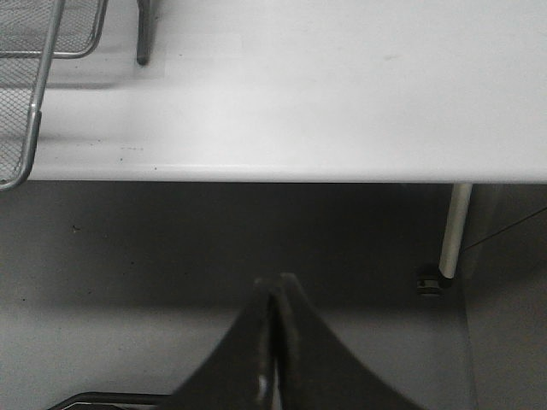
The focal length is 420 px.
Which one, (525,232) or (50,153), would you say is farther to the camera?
(525,232)

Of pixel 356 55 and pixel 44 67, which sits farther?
pixel 356 55

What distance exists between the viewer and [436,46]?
420 millimetres

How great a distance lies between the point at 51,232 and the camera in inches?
46.51

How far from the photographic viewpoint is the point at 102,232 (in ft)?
3.861

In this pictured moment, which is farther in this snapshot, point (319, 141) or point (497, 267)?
point (497, 267)

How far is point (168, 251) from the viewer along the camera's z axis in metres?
1.156

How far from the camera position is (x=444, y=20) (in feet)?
1.413

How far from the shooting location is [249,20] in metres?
0.432

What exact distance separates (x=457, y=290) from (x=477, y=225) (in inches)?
9.51

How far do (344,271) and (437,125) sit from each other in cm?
78.4

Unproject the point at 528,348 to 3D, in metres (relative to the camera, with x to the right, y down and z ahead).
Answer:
(0.410, 0.245, 0.674)

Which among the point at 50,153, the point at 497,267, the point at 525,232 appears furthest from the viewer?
the point at 497,267

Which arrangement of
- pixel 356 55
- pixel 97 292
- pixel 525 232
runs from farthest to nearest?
pixel 97 292 → pixel 525 232 → pixel 356 55

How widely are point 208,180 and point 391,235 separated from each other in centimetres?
86.9

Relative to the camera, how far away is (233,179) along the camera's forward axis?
0.383 meters

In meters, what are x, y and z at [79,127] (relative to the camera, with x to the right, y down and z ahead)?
(-0.177, -0.062, 0.391)

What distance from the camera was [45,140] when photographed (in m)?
0.387

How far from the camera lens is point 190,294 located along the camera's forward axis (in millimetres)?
1119

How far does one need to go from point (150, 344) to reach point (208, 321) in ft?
0.509

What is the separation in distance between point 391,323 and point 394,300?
5.9cm

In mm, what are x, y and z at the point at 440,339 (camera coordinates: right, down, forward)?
(425, 362, 1062)

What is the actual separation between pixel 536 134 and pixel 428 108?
0.099 metres
